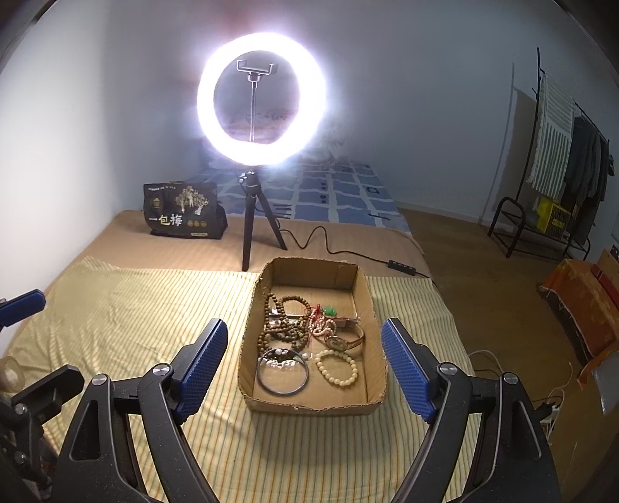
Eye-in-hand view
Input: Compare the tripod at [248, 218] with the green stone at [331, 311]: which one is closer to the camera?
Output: the green stone
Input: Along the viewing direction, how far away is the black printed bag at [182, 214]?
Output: approx. 546 mm
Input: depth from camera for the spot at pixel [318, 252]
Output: approx. 559 mm
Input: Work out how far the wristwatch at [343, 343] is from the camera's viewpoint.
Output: approx. 320 mm
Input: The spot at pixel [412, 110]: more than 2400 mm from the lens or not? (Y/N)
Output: N
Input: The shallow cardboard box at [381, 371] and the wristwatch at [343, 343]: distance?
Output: approx. 75 mm
